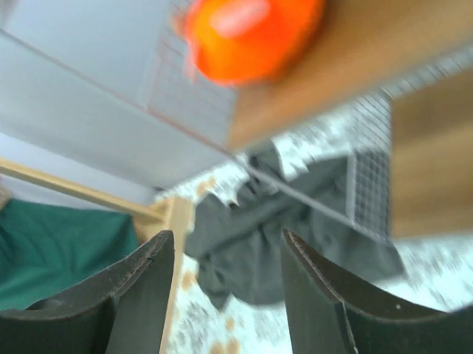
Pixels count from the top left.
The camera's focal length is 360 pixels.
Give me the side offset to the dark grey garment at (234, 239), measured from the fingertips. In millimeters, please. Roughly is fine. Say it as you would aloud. eight millimetres right
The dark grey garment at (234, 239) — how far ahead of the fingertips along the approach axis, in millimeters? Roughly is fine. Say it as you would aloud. two hundred thirty-five millimetres
